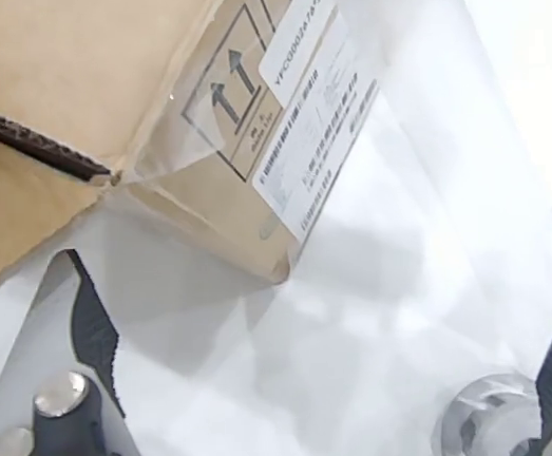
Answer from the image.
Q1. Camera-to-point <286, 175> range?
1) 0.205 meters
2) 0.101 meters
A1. 1) 0.205 meters

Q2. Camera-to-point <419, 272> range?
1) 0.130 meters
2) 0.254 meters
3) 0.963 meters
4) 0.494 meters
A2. 2) 0.254 meters

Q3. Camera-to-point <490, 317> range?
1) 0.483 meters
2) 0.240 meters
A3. 2) 0.240 meters

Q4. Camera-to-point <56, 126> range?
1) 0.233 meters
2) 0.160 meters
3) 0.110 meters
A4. 3) 0.110 meters

